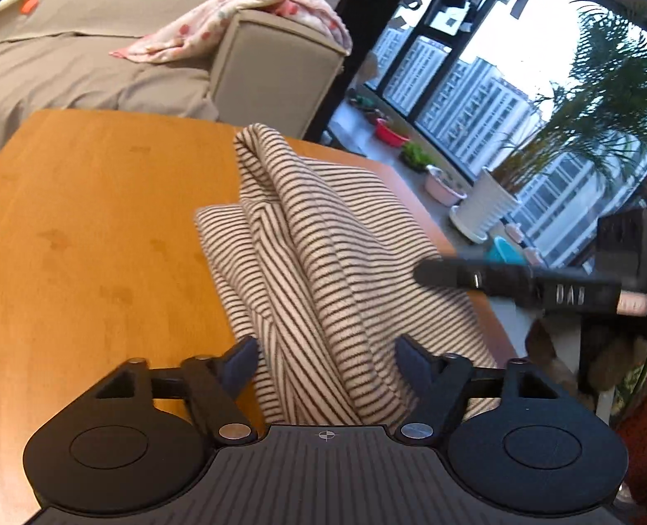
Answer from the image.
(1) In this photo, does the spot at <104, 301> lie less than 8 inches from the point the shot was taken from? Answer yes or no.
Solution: Yes
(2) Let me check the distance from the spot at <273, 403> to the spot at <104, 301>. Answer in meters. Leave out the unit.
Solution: 0.114
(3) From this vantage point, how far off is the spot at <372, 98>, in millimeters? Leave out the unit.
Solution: 3098
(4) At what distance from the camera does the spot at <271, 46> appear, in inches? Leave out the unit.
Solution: 19.5
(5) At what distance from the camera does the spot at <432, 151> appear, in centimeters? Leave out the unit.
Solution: 255.1
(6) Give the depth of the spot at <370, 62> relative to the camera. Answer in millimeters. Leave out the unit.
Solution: 1331
